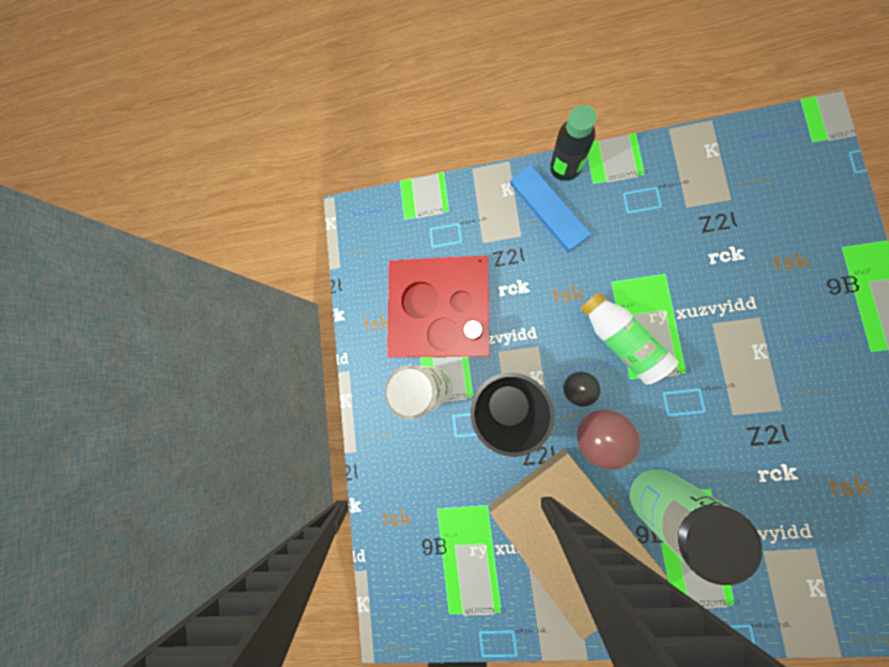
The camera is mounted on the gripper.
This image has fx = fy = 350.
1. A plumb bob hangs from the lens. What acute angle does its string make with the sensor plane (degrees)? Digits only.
79
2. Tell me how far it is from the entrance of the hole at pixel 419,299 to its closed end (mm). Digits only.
15
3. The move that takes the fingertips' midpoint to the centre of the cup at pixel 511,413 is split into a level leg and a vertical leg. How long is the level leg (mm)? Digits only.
39
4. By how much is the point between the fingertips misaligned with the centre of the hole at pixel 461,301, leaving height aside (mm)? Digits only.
149
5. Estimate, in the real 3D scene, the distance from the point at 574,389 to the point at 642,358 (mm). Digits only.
83
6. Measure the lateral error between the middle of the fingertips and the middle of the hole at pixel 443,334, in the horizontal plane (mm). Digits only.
114
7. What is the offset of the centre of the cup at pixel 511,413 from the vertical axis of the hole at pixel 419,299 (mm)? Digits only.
183
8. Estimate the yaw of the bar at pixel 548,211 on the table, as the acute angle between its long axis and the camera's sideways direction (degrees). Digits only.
54
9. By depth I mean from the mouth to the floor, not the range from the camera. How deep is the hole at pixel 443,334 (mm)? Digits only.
5
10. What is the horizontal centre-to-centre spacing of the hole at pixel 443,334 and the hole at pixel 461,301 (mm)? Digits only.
50
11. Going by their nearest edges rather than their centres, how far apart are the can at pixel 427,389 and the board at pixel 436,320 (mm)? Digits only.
13
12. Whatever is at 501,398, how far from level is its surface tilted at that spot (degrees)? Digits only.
1
